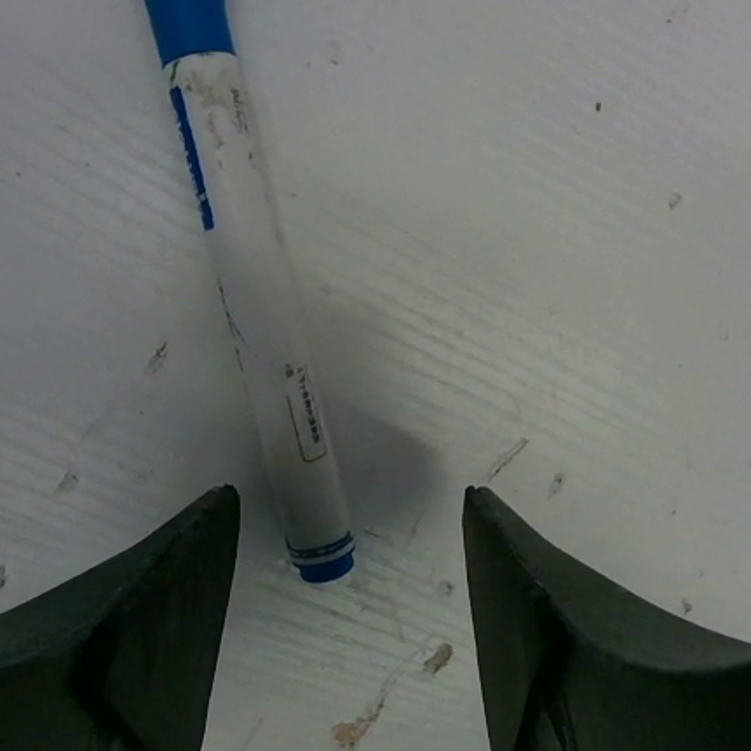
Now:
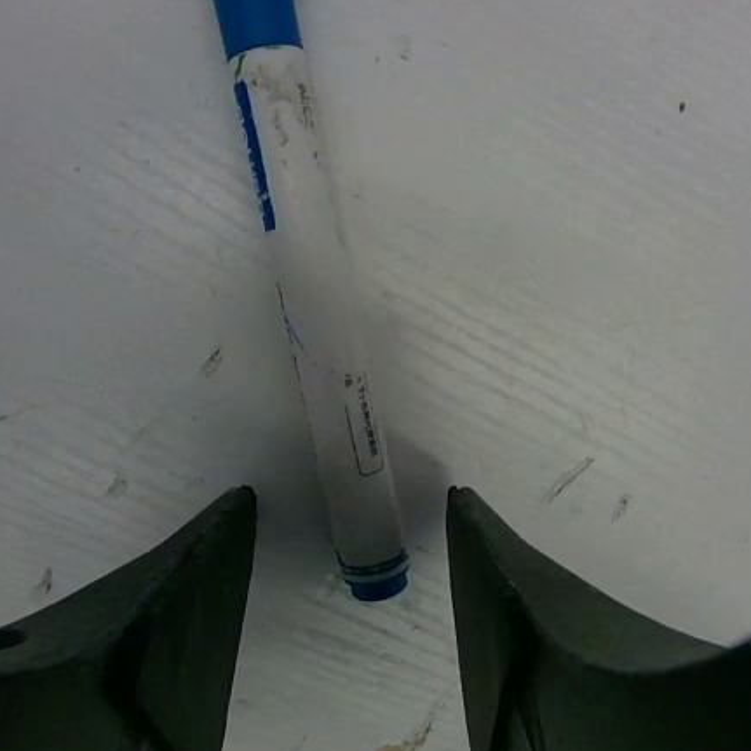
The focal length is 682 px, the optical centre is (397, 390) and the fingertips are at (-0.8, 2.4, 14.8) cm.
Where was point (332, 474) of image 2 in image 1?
[276, 462]
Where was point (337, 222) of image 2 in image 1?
[274, 220]
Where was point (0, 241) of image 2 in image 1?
out of view
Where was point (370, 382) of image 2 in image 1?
[310, 372]
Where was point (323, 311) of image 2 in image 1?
[262, 305]
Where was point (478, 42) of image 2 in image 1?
[404, 48]
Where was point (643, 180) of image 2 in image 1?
[565, 176]
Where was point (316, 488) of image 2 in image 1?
[261, 476]
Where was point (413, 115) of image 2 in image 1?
[345, 118]
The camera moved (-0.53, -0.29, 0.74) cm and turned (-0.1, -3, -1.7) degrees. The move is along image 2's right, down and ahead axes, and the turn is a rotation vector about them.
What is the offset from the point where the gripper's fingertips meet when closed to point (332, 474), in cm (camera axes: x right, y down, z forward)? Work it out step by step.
In image 1: (276, 462)
Lens distortion: small
Corrected for the turn = (276, 462) rotated by (0.1, 3, 1.7) degrees = (310, 457)
Shift in x = 310 - 332 = -22 px
Pixels from centre = 310 - 397 = -87 px
Depth = (focal length * move right - pixels from centre * move ahead) / shift = (682 * (-0.53) - (-87) * 0.74) / (-22) = (-361.46 - (-64.38)) / (-22) = -297.08 / (-22) = 13.5 cm
Right of the camera = (x - centre x) * depth / focal length = (332 - 397) * 13.5 / 682 = -1.3 cm
Down from the camera = (y - centre y) * depth / focal length = (474 - 390) * 13.5 / 682 = 1.7 cm
Offset = (right, down, depth) - fingertips = (-1.3, 1.7, 13.5) - (-0.8, 2.4, 14.8) = (-0.5, -0.7, -1.3) cm
Between the fingers? maybe
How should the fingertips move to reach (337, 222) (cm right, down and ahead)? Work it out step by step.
In image 1: (274, 220)
Lens distortion: small
Corrected for the turn = (274, 220) rotated by (0.1, 3, 1.7) degrees = (316, 217)
Shift in x = 316 - 337 = -21 px
Pixels from centre = 316 - 397 = -81 px
Depth = (focal length * move right - pixels from centre * move ahead) / shift = (682 * (-0.53) - (-81) * 0.74) / (-21) = (-361.46 - (-59.94)) / (-21) = -301.52 / (-21) = 14.4 cm
Right of the camera = (x - centre x) * depth / focal length = (337 - 397) * 14.4 / 682 = -1.3 cm
Down from the camera = (y - centre y) * depth / focal length = (222 - 390) * 14.4 / 682 = -3.5 cm
Offset = (right, down, depth) - fingertips = (-1.3, -3.5, 14.4) - (-0.8, 2.4, 14.8) = (-0.5, -5.9, -0.4) cm
Between the fingers? no
